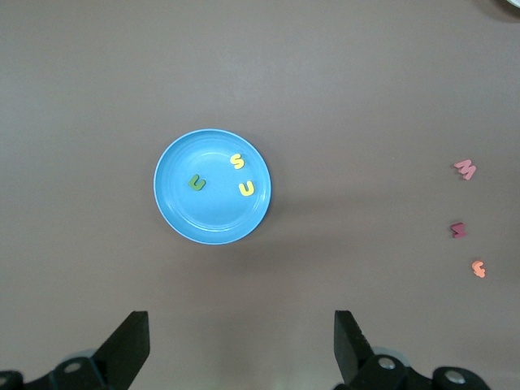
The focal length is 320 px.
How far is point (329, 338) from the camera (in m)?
0.611
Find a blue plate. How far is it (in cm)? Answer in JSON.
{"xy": [216, 219], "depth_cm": 55.6}
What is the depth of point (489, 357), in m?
0.614
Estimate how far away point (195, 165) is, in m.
0.539
